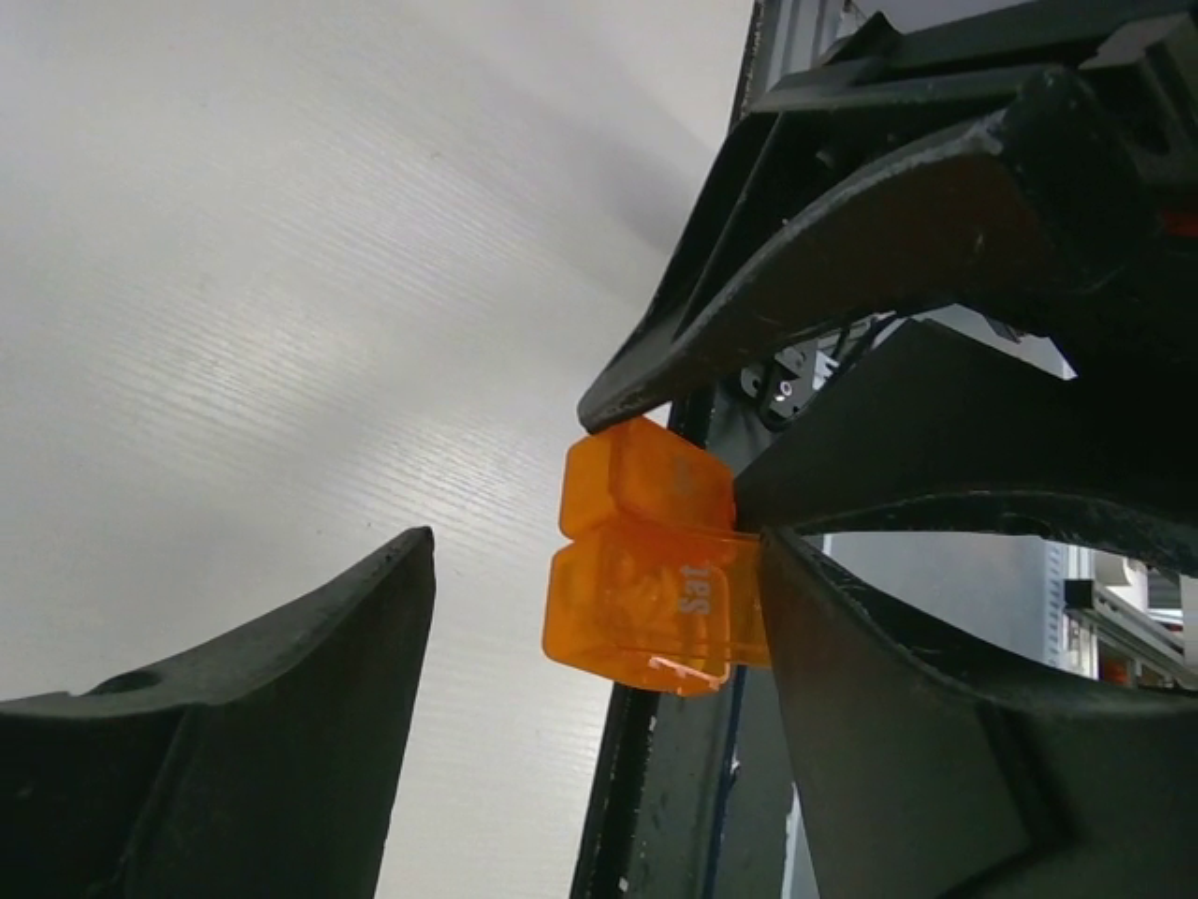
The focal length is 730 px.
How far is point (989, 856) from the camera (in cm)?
6.2
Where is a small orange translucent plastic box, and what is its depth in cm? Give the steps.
Position in the image: (656, 609)
Edges: (651, 688), (680, 439)
Apparent size = sqrt((680 - 651)**2 + (688 - 439)**2) = 251 px
Actual size ~ 5.8 cm
Depth = focal length * actual size / apparent size = 730 * 5.8 / 251 = 16.9 cm
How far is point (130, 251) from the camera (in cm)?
27.1
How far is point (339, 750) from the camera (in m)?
0.101
